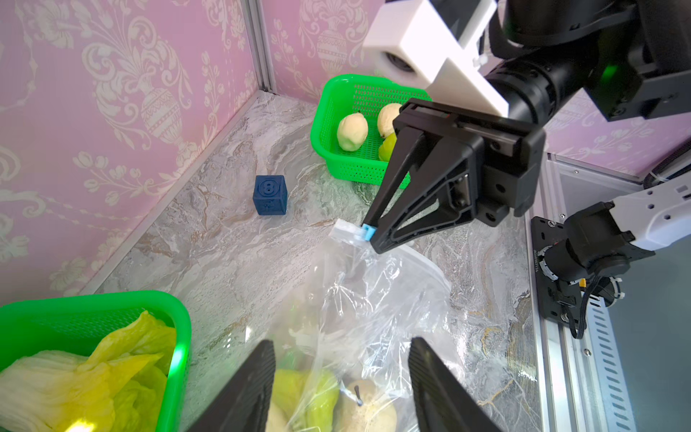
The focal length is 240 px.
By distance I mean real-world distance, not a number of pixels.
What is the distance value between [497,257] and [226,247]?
0.515 meters

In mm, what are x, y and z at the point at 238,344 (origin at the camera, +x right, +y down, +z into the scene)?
(-160, 189, 370)

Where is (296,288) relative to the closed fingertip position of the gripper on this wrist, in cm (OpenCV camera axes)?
(-8.0, 7.3, 32.1)

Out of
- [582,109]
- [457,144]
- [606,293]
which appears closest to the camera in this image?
[457,144]

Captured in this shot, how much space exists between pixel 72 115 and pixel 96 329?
0.907 ft

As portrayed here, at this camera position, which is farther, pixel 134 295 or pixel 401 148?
pixel 134 295

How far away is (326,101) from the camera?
52.9 cm

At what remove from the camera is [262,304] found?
40.2 centimetres

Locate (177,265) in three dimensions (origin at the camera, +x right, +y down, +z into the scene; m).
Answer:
(-0.290, 0.087, 0.426)

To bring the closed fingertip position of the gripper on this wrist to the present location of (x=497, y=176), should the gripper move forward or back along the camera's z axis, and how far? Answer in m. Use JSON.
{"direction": "forward", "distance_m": 0.058}

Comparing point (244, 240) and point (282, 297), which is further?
point (244, 240)

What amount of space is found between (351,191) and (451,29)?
0.423 meters

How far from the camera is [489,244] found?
483 mm

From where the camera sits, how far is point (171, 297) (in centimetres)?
30.7

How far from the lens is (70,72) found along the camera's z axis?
317 mm

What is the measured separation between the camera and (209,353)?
361 millimetres

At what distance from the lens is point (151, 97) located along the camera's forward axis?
0.427 meters

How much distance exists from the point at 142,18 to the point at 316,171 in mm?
365

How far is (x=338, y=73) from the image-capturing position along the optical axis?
65.0cm

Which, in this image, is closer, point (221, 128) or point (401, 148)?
point (401, 148)

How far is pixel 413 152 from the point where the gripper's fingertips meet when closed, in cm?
12.8

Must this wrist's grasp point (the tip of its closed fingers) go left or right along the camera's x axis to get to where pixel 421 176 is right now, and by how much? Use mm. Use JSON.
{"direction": "right", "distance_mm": 51}

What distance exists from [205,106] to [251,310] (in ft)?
1.435

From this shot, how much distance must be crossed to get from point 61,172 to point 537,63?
0.558 metres

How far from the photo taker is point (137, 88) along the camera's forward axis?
402 millimetres

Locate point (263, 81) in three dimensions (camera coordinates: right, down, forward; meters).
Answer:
(-0.235, -0.360, 0.714)

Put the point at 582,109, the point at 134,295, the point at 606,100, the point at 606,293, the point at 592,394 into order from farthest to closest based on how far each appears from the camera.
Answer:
the point at 582,109 > the point at 606,293 > the point at 592,394 > the point at 134,295 > the point at 606,100
